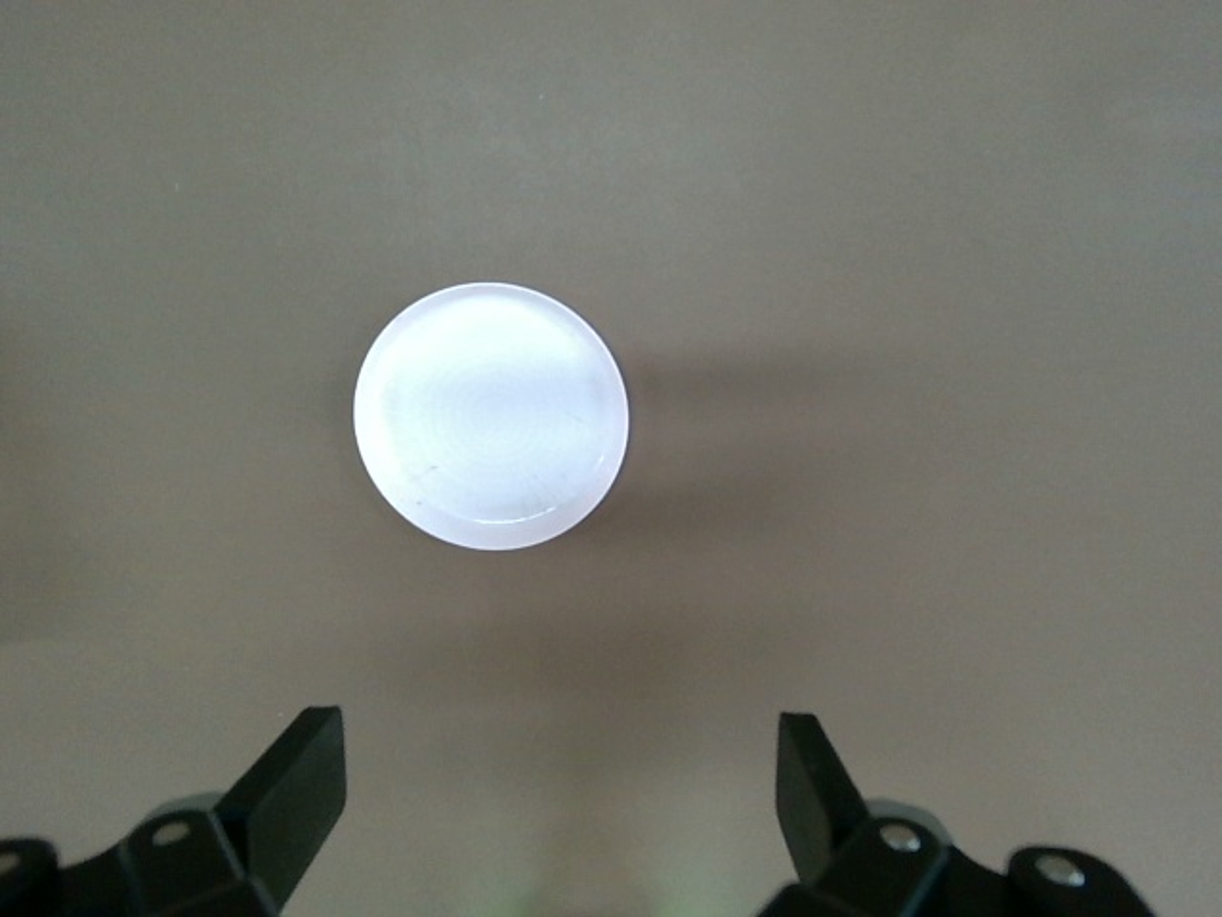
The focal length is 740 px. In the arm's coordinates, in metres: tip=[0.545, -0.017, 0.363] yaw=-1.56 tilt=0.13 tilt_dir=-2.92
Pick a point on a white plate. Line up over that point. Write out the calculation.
White plate: pixel (489, 409)
Where the gripper would land: (579, 420)
Gap right in the image ≈ -0.063 m
Gap up in the image ≈ 0.009 m
Image right, in the arm's axes = (cos(yaw), sin(yaw)) = (cos(-1.56), sin(-1.56)) = (0.011, -1.000)
Image up, in the arm's axes = (-sin(yaw), cos(yaw)) = (1.000, 0.011)
Move = gap right * image right + gap up * image up = -0.063 * (0.011, -1.000) + 0.009 * (1.000, 0.011) = (0.008, 0.063) m
New position = tip + move = (0.545, -0.017) + (0.008, 0.063) = (0.553, 0.046) m
Length of the move = sqrt(0.008^2 + 0.063^2) = 0.064 m
Already lined up (within 0.02 m)? 0.064 >= 0.02, so no
